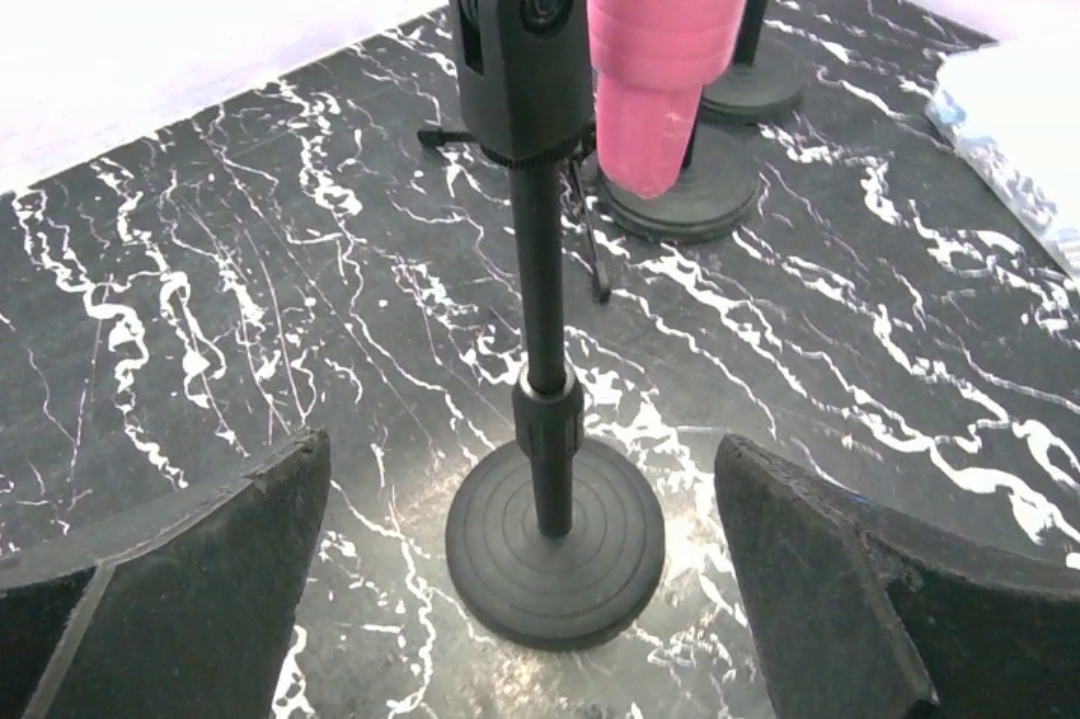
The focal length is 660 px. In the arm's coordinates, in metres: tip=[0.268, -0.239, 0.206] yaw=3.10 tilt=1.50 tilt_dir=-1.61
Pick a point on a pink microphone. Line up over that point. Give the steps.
Pink microphone: at (663, 41)
Spot straight below the gripper: (541, 637)
Offset right in the image ≈ 0.032 m
Offset up in the image ≈ 0.055 m
Image right, in the arm's axes = (cos(yaw), sin(yaw)) = (cos(3.10), sin(3.10)) = (-0.999, 0.042)
Image up, in the arm's axes = (-sin(yaw), cos(yaw)) = (-0.042, -0.999)
Move = offset right × image right + offset up × image up = 0.032 × (-0.999, 0.042) + 0.055 × (-0.042, -0.999) = (-0.034, -0.054) m
Goal = tip + move = (0.268, -0.239) + (-0.034, -0.054) = (0.234, -0.293) m
Distance to move = √((-0.034)² + (-0.054)²) = 0.064 m
Already lined up (within 0.02 m)? 0.064 ≥ 0.02, so no
